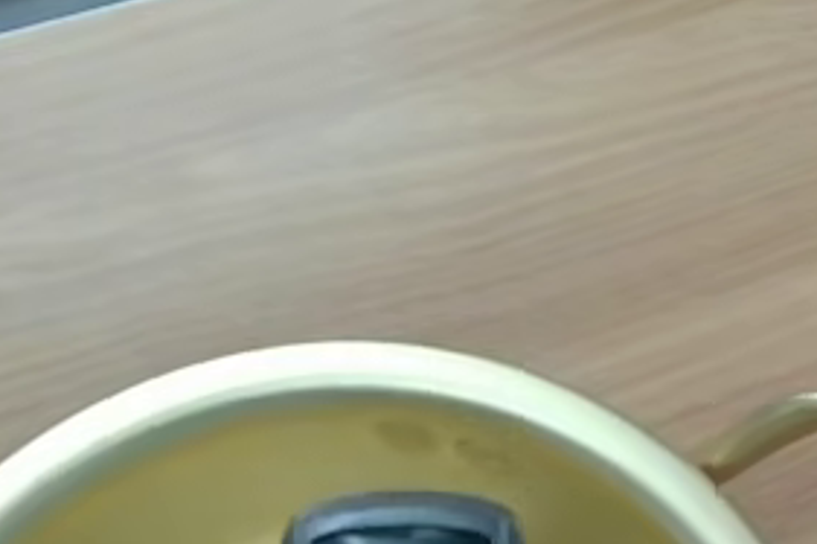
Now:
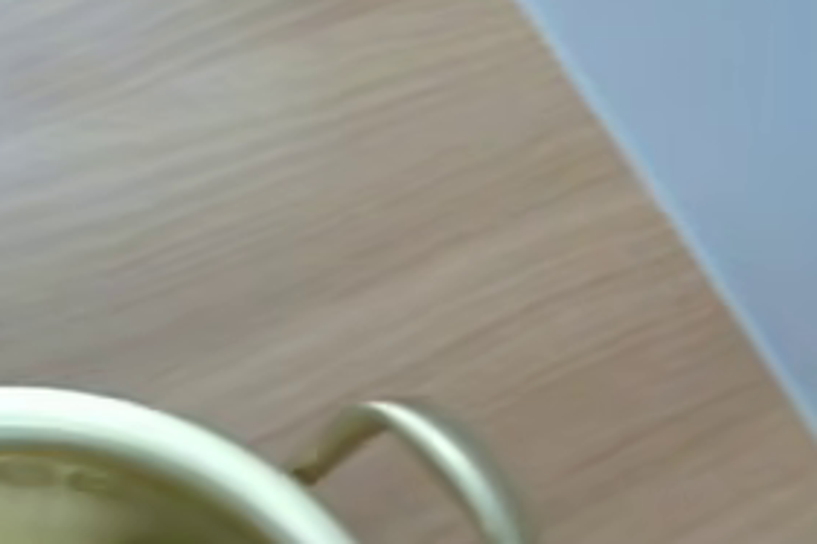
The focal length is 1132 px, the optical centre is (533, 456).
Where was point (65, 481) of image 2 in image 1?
[451, 449]
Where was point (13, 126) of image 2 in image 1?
[379, 98]
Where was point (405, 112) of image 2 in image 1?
[780, 106]
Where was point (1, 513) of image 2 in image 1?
[370, 480]
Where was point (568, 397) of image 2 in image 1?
out of view
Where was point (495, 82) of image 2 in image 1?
out of view
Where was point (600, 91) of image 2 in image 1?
out of view
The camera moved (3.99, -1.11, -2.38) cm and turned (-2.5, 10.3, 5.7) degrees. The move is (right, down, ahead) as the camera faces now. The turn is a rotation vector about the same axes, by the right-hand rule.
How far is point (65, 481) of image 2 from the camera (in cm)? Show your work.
In image 1: (451, 449)
Lens distortion: small
Corrected for the turn = (451, 449) rotated by (2.5, -10.3, -5.7) degrees = (239, 417)
Parallax in x = 239 − 65 = 174 px
Pixels from centre = 239 − 533 = -294 px
Depth = (focal length × move right − pixels from centre × move ahead) / parallax = (1132 × 3.99 − (-294) × (-2.38)) / 174 = (4516.68 − 699.72) / 174 = 3816.96 / 174 = 21.9 cm
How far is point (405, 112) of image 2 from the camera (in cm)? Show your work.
In image 1: (780, 106)
Lens distortion: small
Corrected for the turn = (780, 106) rotated by (2.5, -10.3, -5.7) degrees = (537, 46)
Parallax in x = 537 − 405 = 132 px
Pixels from centre = 537 − 533 = 4 px
Depth = (focal length × move right − pixels from centre × move ahead) / parallax = (1132 × 3.99 − 4 × (-2.38)) / 132 = (4516.68 − (-9.52)) / 132 = 4526.2 / 132 = 34.3 cm
